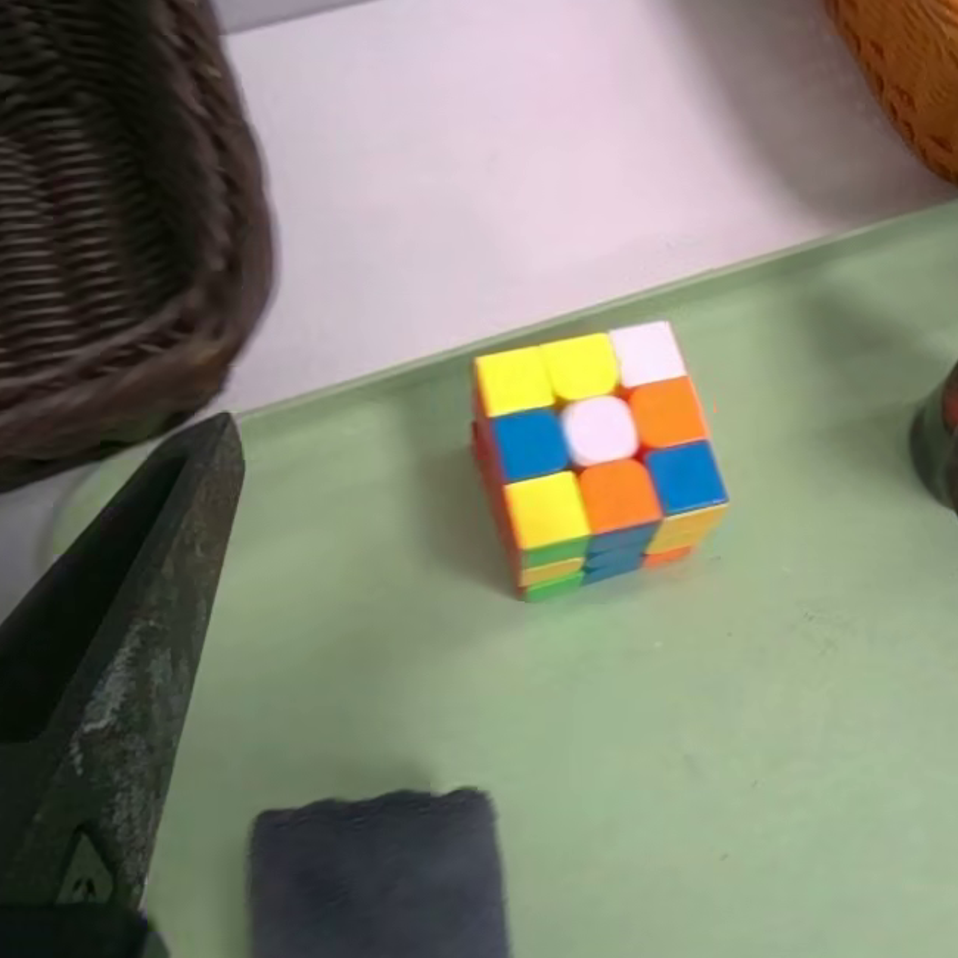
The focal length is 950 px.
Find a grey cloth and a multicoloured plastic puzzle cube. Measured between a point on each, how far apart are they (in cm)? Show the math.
Grey cloth: pixel (378, 882), depth ~ 21.9 cm
Multicoloured plastic puzzle cube: pixel (593, 451), depth ~ 24.8 cm
Difference in the image plane ~ 11.3 cm
Depth difference = 24.8 - 21.9 = 2.9 cm
Straight-line distance = sqrt(difference in the image plane**2 + depth difference**2) = sqrt(11.3**2 + 2.9**2) = 11.7 cm
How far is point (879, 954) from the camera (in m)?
0.257
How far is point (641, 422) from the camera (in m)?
0.252
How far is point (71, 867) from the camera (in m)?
0.074
